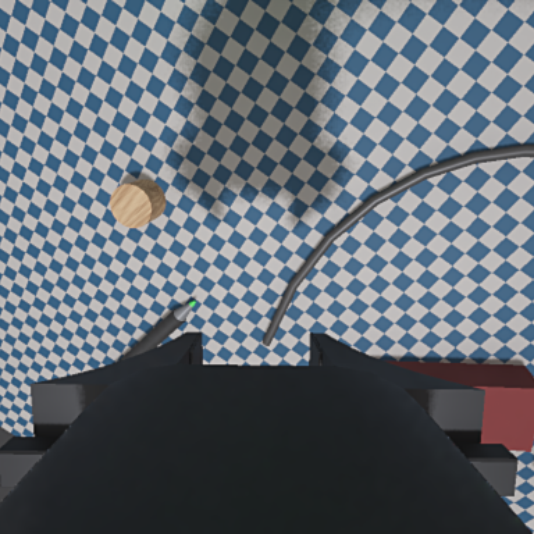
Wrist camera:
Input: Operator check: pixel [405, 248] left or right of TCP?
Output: right
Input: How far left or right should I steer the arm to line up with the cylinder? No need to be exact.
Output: left: 0.07 m
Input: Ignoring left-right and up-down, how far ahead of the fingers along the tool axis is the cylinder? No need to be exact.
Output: 0.10 m
